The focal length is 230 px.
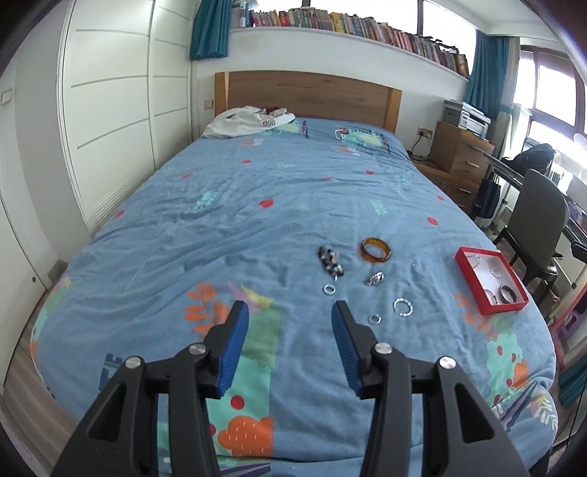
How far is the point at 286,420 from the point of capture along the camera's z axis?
23.6 centimetres

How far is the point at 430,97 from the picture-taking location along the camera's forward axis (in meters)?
1.427

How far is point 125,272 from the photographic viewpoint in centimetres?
41.1

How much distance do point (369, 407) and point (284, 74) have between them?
2.002 meters

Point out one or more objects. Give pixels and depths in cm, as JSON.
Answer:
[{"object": "bed", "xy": [227, 220], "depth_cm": 54.6}]

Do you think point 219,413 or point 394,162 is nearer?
point 219,413

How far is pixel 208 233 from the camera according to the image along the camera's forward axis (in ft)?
1.659

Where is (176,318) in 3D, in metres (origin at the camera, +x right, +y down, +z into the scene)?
(-0.197, 0.124, 0.340)

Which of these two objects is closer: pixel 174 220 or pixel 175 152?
pixel 174 220

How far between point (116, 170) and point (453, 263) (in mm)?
1498

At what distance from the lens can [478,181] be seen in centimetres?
149.0

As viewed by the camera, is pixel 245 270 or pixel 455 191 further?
pixel 455 191

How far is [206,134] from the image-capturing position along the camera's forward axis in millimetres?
1277

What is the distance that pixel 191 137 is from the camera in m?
1.798

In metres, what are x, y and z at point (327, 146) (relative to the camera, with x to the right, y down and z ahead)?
(0.208, -0.578, 1.192)

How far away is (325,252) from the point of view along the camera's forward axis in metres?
0.482

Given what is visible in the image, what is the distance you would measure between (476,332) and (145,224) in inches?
34.15

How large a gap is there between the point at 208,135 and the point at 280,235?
1154 millimetres
